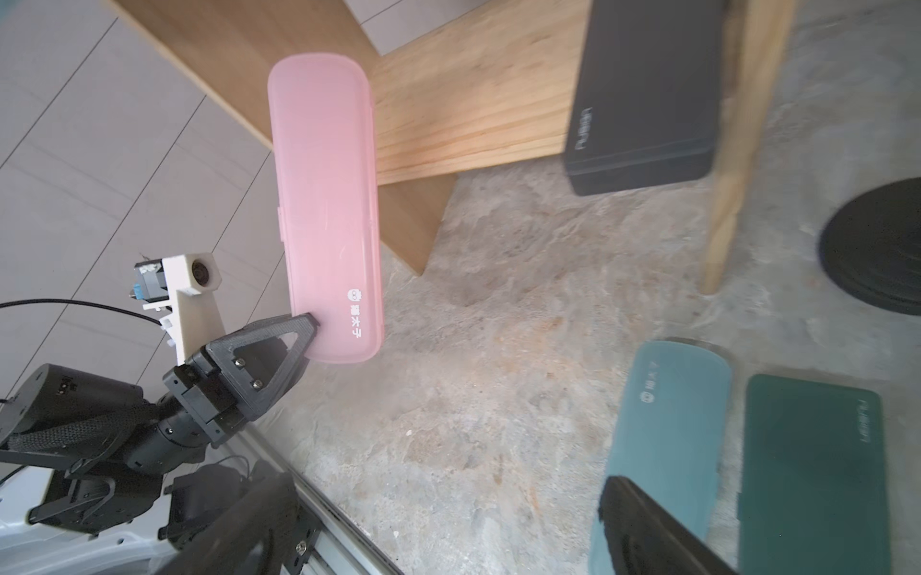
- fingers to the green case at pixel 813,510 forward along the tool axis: 8.4cm.
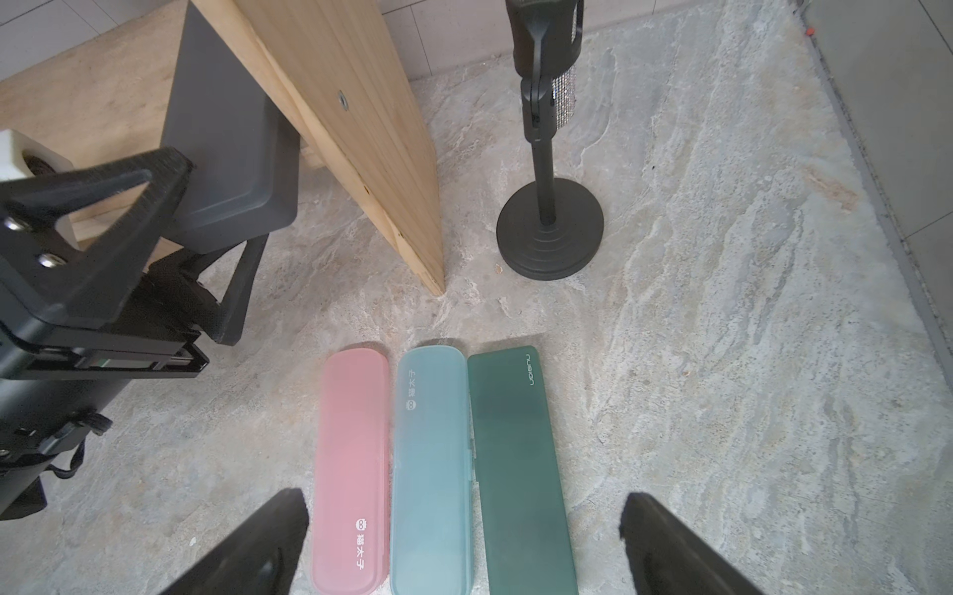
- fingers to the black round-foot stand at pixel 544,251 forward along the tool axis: 27.7cm.
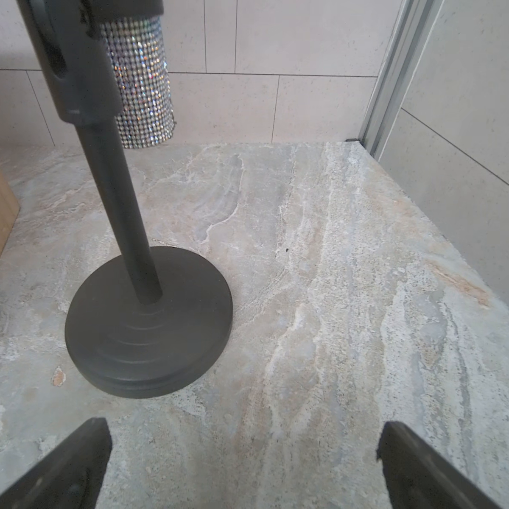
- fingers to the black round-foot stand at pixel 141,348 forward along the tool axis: 7.6cm.
